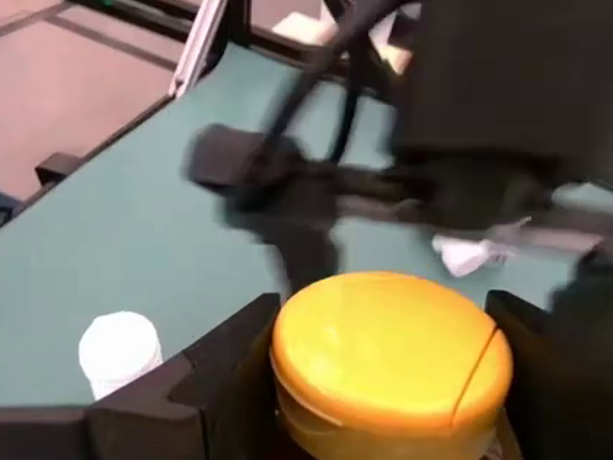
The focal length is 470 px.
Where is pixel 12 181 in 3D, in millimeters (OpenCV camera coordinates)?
(-927, -155, 1543)

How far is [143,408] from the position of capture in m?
0.059

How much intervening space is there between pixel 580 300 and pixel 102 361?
22.5 cm

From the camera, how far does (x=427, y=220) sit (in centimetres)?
15.9

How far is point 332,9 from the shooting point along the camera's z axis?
1.689 ft

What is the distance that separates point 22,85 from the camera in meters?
1.872

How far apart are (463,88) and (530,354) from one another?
0.057 metres

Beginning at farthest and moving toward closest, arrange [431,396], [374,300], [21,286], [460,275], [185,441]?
[460,275] → [21,286] → [374,300] → [431,396] → [185,441]

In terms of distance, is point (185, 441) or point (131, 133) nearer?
point (185, 441)

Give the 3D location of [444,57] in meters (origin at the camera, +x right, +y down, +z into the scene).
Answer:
(0.030, -0.038, 0.101)

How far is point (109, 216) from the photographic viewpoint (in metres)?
0.416

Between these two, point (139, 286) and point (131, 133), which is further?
point (131, 133)

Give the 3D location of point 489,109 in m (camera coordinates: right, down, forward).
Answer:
(0.039, -0.026, 0.098)

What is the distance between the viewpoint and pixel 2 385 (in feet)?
1.031

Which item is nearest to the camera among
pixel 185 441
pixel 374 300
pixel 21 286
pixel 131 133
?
pixel 185 441

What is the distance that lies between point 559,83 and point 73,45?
2389 millimetres

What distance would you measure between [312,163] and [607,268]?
10.4cm

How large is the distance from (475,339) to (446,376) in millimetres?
12

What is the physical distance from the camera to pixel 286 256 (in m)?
0.152

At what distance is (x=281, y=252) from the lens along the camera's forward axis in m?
0.152

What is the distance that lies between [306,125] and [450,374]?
0.467 meters

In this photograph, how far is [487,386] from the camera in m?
0.082
